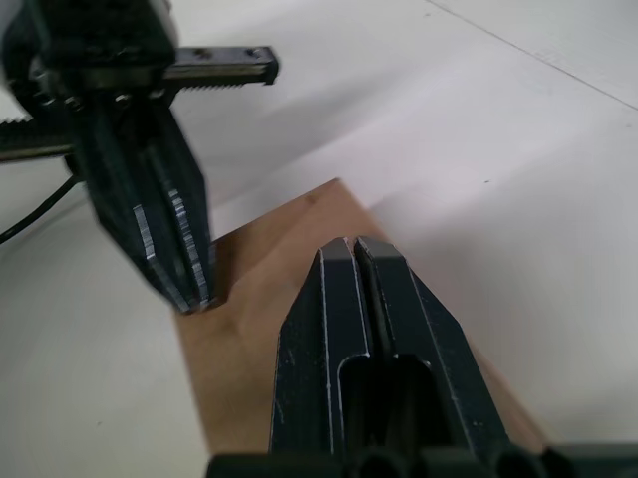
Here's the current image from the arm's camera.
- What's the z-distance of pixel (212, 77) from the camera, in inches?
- 6.1 inches or so.
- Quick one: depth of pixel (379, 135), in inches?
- About 8.3 inches from the camera.
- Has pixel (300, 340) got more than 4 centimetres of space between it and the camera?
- yes
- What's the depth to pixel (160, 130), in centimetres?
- Around 13.4 centimetres.
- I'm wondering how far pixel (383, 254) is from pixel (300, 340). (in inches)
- Just about 1.0 inches.
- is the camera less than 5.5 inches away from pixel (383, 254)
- yes
